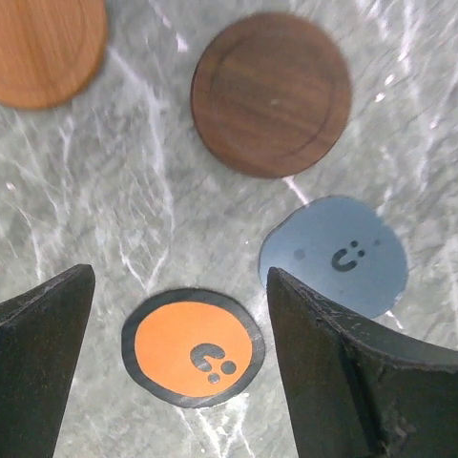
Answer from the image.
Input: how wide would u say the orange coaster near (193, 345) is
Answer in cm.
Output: 9.2 cm
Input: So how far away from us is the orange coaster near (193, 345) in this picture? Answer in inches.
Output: 9.5 in
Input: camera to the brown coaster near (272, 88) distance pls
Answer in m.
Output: 0.208 m
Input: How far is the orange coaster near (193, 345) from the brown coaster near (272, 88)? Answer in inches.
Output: 6.4 in
